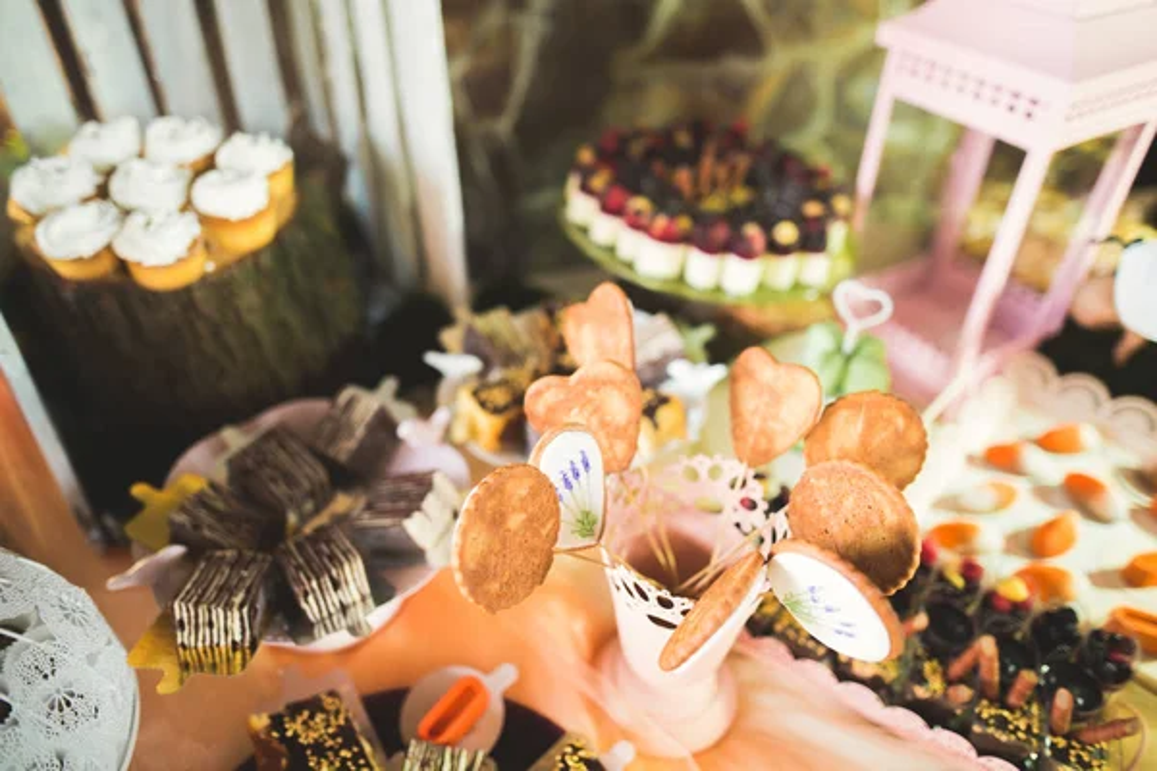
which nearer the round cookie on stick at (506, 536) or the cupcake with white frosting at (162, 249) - the round cookie on stick
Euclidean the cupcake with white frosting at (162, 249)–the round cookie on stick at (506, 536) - 34.9 centimetres
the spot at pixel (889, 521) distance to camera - 62.7 centimetres
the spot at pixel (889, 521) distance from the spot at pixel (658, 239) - 44.3 centimetres
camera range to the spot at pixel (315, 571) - 77.7 centimetres
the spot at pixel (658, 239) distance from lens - 102.1 centimetres
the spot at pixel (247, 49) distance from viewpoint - 96.9 centimetres
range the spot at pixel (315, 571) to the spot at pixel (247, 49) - 42.3 centimetres
